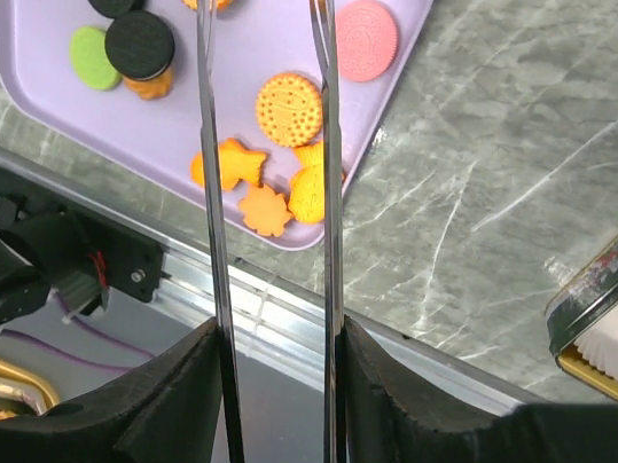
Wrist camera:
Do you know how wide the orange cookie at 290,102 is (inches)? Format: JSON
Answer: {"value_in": 1.8}
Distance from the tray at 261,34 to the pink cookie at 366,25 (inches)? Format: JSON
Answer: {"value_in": 2.8}
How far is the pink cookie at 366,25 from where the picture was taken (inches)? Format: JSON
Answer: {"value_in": 10.6}
